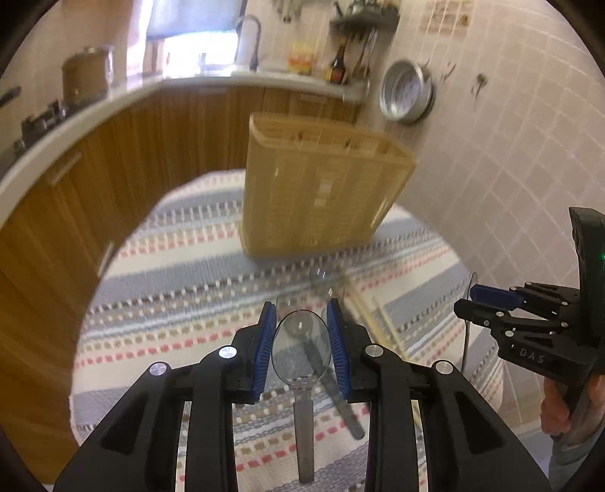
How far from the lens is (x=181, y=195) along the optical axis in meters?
0.306

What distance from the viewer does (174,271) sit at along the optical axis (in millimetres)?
226

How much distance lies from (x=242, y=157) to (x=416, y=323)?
1.176 m

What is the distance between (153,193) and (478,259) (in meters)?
1.347

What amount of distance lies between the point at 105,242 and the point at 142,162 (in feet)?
1.380

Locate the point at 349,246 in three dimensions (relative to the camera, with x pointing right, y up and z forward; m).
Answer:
(0.064, 0.005, 0.310)

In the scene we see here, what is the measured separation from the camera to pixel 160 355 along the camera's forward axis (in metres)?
0.167

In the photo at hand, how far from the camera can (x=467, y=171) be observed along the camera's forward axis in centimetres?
49.4

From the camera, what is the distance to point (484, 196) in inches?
17.63

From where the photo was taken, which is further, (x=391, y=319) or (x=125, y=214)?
(x=125, y=214)

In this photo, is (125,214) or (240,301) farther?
(125,214)

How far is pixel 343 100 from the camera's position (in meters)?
0.958

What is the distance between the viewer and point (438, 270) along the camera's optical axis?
0.334 metres

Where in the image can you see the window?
[197,34]

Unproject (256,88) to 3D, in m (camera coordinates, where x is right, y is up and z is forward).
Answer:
(-0.212, 0.755, 0.878)

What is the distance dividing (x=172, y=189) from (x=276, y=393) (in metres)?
1.370

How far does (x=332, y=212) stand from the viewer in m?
0.240

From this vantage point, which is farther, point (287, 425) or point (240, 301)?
point (240, 301)
